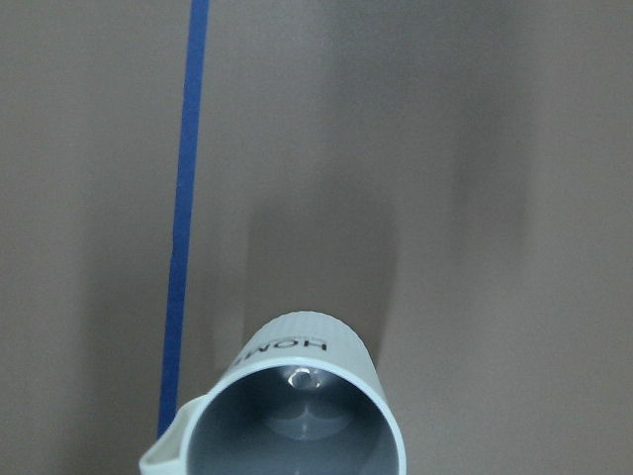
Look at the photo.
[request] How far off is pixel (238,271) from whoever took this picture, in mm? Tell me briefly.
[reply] Around 264 mm.
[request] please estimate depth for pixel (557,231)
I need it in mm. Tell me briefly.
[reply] Close to 257 mm.
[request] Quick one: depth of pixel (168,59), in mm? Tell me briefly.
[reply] 260 mm or so.
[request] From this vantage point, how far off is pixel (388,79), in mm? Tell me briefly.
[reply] Looks like 257 mm.
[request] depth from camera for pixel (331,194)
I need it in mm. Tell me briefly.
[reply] It's 261 mm away.
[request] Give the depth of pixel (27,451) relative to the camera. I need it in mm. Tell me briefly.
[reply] Its depth is about 273 mm.
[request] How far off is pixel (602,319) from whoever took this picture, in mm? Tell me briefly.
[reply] About 259 mm.
